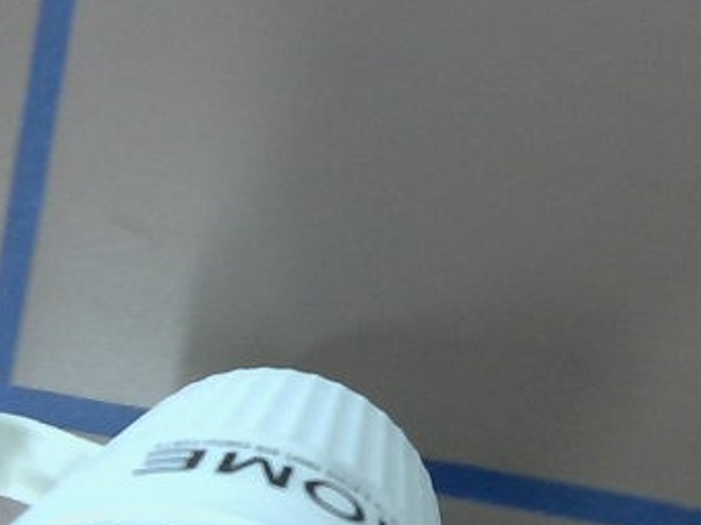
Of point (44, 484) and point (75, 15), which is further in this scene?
point (75, 15)

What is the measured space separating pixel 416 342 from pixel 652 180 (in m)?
0.08

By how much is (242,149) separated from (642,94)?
110mm

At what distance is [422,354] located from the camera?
0.883 feet

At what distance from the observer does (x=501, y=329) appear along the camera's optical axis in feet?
0.88

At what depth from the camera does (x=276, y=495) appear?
127 mm

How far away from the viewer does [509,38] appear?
26.6cm

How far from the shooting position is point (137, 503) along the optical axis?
11.9 cm

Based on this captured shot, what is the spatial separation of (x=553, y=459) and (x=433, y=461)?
0.03 meters

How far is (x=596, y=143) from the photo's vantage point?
264mm

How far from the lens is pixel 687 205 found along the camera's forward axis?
0.26 metres

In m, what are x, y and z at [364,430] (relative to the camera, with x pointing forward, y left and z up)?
(0.173, -0.003, -0.031)

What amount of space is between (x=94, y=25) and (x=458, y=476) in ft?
0.53

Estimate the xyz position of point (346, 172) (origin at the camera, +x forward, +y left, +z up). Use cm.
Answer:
(27.0, 0.1, 2.5)

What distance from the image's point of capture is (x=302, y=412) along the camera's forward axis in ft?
0.54

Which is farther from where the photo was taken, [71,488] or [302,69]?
[302,69]

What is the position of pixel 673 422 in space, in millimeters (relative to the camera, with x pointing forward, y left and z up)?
(264, -90, -45)

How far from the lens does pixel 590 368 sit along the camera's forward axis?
0.27 m

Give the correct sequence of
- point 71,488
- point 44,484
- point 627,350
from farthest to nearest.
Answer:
point 627,350
point 44,484
point 71,488

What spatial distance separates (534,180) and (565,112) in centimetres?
2.0

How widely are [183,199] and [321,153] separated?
4.1 centimetres

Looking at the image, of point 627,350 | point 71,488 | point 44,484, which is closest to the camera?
point 71,488
